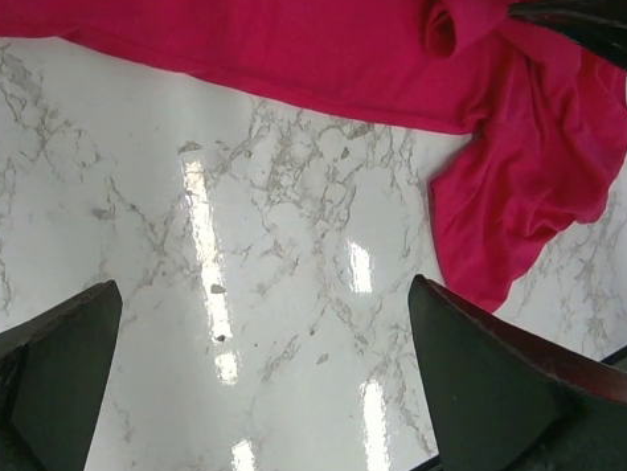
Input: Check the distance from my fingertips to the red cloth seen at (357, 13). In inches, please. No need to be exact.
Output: about 10in
